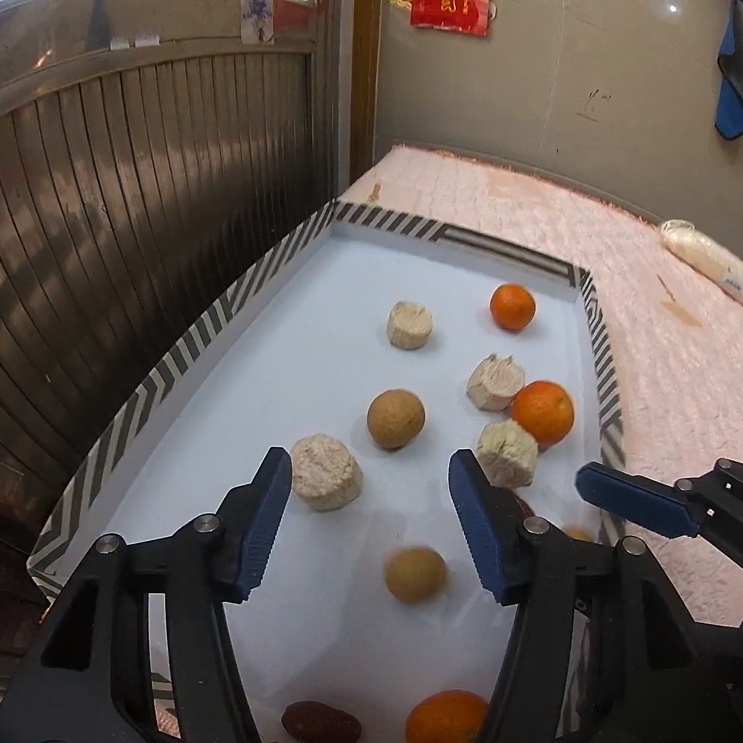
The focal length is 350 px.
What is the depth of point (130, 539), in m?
0.125
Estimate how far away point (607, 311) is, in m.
0.261
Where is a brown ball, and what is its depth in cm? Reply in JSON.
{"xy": [396, 411], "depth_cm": 15.4}
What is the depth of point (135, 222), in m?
0.255
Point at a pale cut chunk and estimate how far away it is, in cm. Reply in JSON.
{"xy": [327, 470], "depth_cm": 13.7}
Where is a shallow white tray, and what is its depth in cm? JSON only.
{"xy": [292, 354], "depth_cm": 20.4}
